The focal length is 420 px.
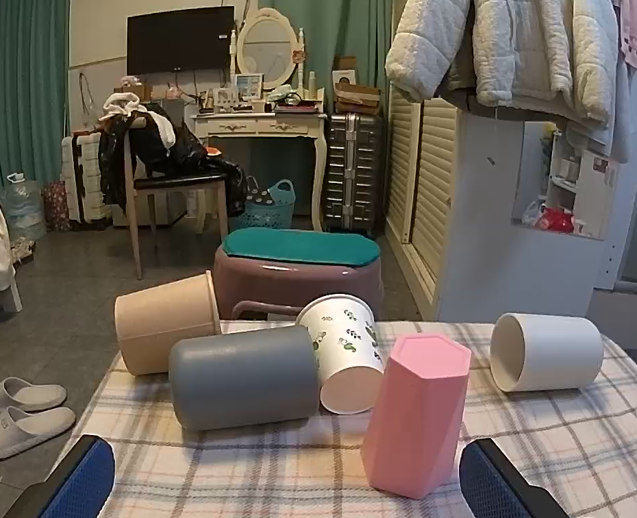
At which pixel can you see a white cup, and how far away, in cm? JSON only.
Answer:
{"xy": [548, 351], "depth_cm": 32.4}

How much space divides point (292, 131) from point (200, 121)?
52.6 cm

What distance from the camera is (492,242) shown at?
1.24m

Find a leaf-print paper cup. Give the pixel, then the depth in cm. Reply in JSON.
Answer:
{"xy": [346, 351], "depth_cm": 31.1}

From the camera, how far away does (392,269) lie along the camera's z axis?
205.4 cm

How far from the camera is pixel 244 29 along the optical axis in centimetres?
237.3

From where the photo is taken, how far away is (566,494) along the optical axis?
0.23 metres

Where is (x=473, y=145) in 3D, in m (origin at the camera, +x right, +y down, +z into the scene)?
(0.453, -0.341, 1.148)

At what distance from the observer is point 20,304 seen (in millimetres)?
1472

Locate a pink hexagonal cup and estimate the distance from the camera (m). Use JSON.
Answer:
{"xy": [417, 414], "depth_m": 0.225}

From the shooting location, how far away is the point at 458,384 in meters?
0.22

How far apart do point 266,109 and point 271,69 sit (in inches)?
14.74

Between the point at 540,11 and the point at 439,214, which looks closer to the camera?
the point at 540,11

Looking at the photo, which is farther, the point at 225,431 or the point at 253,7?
the point at 253,7

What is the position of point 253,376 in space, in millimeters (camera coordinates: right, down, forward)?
(-44, 80, 277)

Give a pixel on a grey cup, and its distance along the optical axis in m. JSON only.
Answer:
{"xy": [242, 377], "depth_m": 0.275}

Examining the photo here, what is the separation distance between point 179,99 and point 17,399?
217.0 cm

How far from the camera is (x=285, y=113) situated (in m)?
2.24

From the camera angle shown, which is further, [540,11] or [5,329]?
[5,329]

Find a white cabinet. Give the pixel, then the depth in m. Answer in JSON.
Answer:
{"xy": [521, 221], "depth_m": 1.232}

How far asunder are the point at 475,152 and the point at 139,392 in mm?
1118

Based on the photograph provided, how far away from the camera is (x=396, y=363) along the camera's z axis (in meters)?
0.23

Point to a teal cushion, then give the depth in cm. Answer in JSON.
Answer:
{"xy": [301, 247], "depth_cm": 83.4}
